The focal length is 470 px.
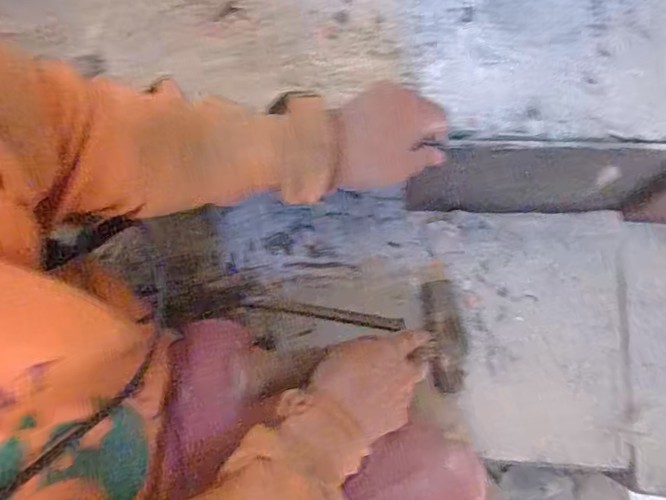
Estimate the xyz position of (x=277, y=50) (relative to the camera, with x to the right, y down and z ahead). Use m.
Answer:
(-0.052, -0.187, 0.443)

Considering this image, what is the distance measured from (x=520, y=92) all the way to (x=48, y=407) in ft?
1.40

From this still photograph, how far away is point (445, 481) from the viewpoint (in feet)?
1.31

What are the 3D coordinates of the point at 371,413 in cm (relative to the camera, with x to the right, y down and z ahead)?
(3.0, 12.8, 36.4)

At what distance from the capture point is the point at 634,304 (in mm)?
512

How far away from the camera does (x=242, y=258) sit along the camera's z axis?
576mm

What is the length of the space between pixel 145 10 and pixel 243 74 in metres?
0.12

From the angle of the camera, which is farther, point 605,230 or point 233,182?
point 605,230

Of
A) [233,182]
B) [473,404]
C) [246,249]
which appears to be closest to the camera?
[233,182]

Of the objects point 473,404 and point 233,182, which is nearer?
point 233,182

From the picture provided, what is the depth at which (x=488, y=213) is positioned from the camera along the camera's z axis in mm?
554

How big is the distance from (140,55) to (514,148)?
1.176 feet

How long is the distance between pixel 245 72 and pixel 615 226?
1.470 feet

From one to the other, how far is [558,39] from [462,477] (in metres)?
0.41

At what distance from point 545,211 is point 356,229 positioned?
0.23 meters

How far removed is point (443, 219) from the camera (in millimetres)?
554

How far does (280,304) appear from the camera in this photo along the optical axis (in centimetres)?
56.1

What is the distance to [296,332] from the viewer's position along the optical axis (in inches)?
21.59

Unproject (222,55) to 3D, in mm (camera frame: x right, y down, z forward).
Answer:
(-103, -182, 447)

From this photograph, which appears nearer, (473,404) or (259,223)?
(473,404)

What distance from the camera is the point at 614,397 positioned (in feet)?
1.61

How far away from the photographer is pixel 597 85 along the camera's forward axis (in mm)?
409

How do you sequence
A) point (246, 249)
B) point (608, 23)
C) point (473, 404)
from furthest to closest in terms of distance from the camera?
point (246, 249), point (473, 404), point (608, 23)
